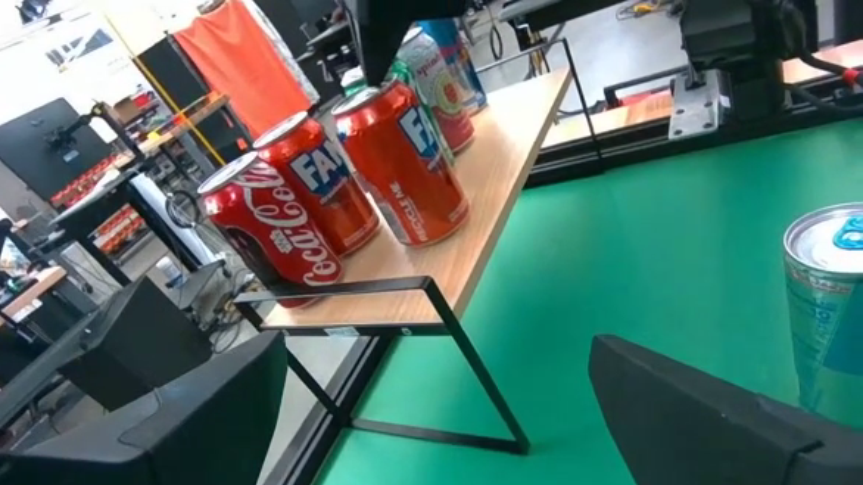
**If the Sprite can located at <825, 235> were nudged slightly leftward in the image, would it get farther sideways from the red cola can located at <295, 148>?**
No.

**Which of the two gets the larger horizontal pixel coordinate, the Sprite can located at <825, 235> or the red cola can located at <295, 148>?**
The Sprite can.

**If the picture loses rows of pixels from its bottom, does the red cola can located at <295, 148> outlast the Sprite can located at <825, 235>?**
Yes.

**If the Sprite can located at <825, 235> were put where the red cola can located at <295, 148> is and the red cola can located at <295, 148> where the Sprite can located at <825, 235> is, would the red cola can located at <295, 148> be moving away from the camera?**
No.

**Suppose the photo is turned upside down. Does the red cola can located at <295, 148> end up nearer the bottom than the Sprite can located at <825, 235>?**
Yes.

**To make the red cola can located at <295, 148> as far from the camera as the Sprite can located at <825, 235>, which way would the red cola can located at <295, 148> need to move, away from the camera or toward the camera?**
Toward the camera.

